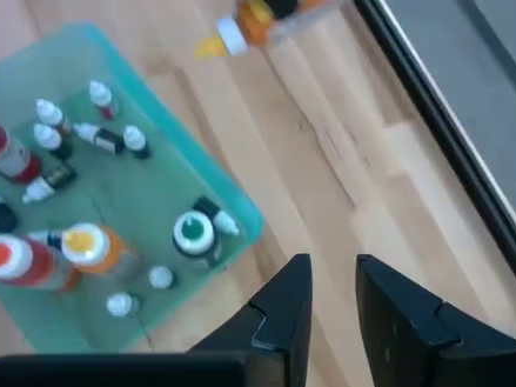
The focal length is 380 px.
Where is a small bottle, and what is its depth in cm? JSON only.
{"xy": [15, 260], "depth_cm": 25.1}
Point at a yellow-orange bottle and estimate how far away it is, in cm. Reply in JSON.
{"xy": [96, 251], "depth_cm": 26.1}
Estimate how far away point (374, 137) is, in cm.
43.1
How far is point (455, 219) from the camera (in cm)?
42.0
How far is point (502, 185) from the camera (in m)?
1.444
